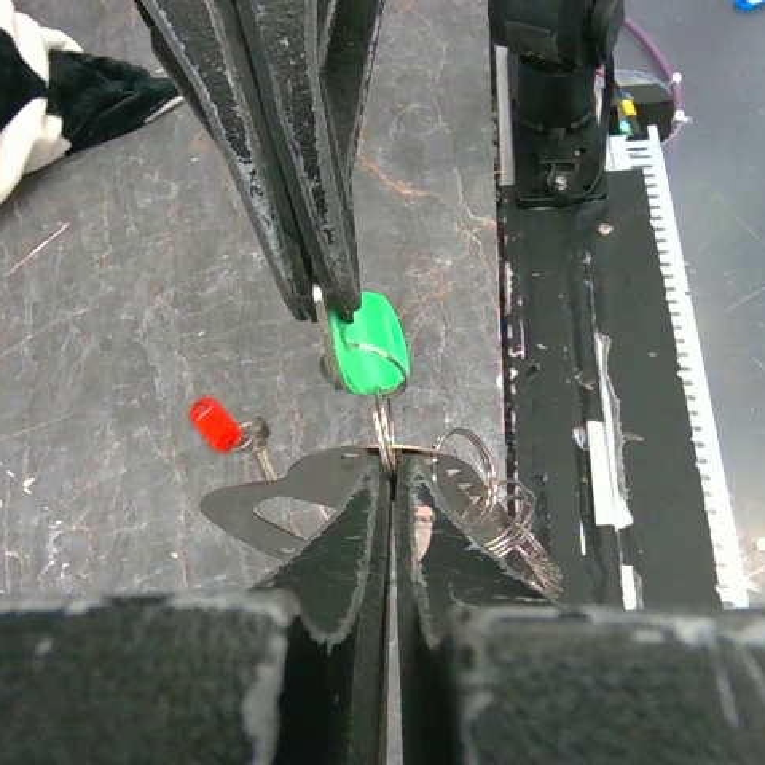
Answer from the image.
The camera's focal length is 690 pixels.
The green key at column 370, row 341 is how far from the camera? Approximately 0.133m
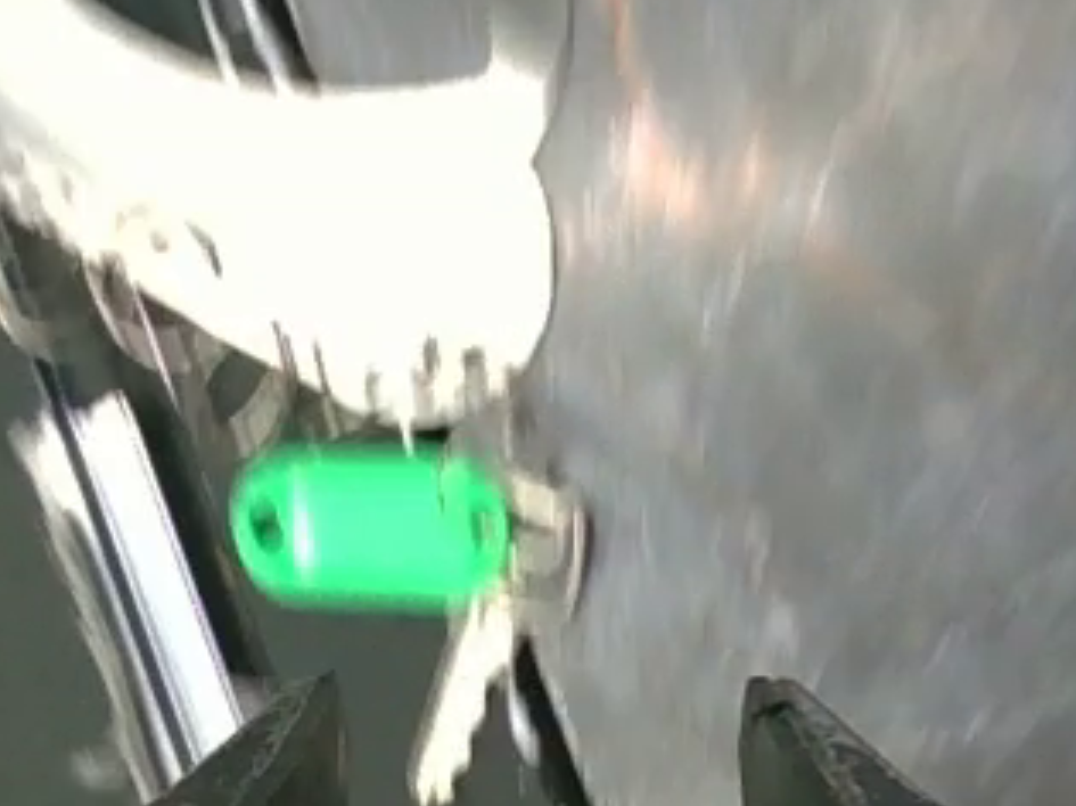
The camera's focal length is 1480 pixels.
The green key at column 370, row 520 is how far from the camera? Approximately 0.229m
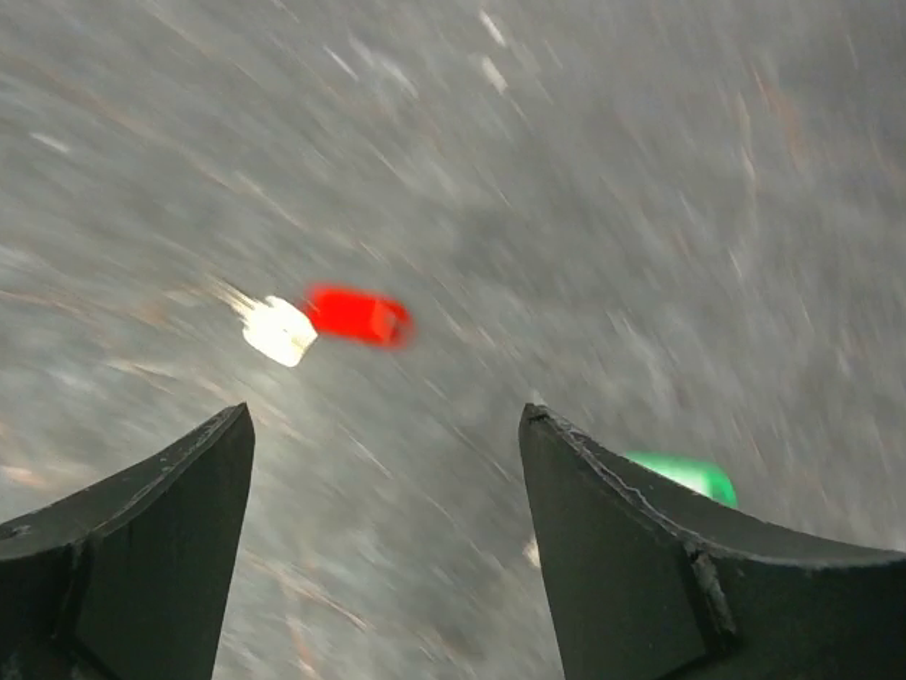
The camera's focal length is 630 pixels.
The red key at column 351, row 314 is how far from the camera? Approximately 0.275m
